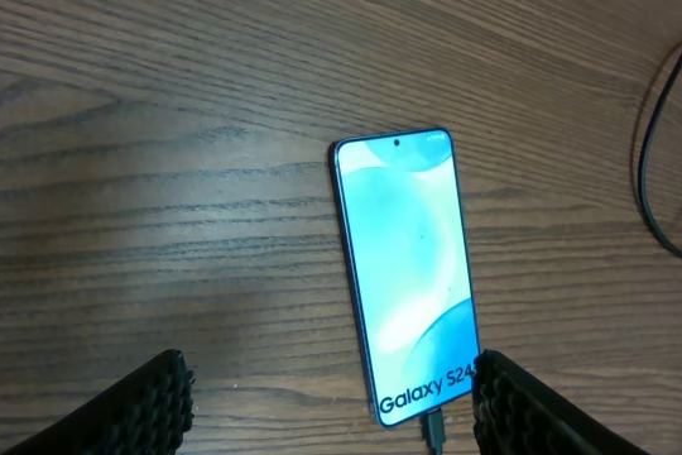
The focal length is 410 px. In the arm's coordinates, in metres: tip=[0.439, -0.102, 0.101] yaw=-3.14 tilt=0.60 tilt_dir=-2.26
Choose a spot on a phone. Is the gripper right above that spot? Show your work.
Phone: pixel (407, 278)
Where the gripper would land: (224, 296)
Offset right in the image: about 0.098 m
Offset up in the image: about 0.006 m
Image right, in the arm's axes = (cos(yaw), sin(yaw)) = (cos(-3.14), sin(-3.14)) = (-1.000, -0.002)
Image up, in the arm's axes = (-sin(yaw), cos(yaw)) = (0.002, -1.000)
Move = offset right * image right + offset up * image up = 0.098 * (-1.000, -0.002) + 0.006 * (0.002, -1.000) = (-0.098, -0.006) m
New position = tip + move = (0.439, -0.102) + (-0.098, -0.006) = (0.341, -0.108) m
Distance to move = sqrt((-0.098)^2 + (-0.006)^2) = 0.098 m
Lined up (within 0.02 m)? 0.098 >= 0.02, so no
